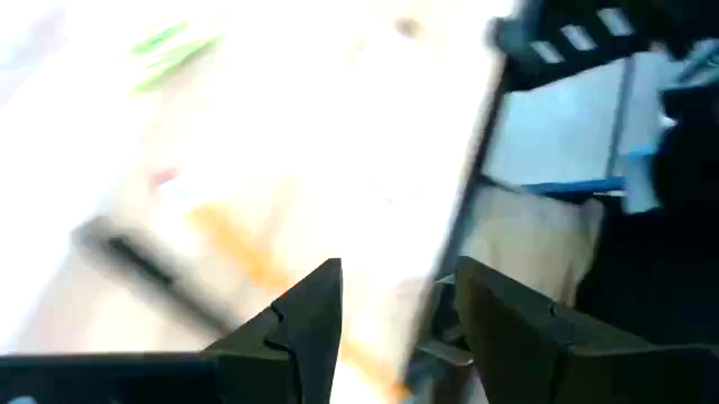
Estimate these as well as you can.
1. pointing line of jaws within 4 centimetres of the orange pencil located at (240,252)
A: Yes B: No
B
